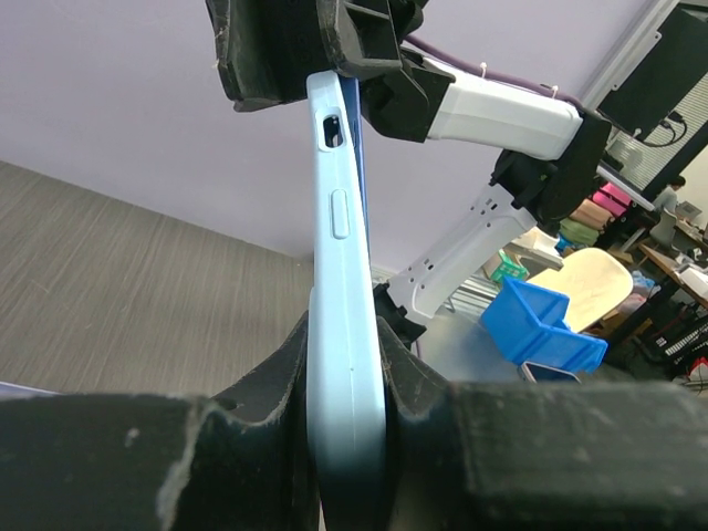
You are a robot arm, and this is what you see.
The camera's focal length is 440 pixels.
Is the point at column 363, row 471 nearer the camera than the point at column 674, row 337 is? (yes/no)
yes
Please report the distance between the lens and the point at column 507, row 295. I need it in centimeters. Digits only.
89.5
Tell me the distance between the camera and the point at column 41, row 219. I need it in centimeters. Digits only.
59.8
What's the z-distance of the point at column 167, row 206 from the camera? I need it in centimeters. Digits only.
74.3
